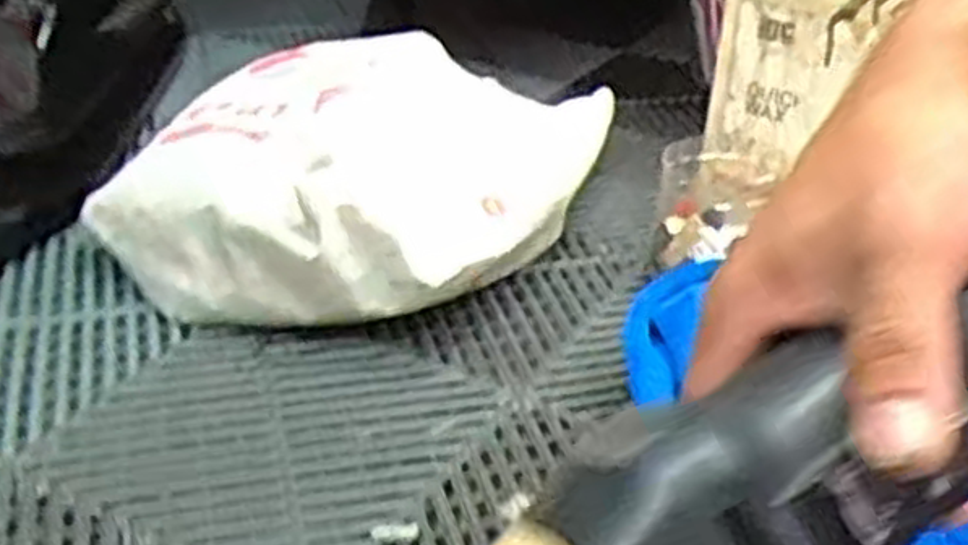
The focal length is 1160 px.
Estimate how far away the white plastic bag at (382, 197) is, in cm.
84.2
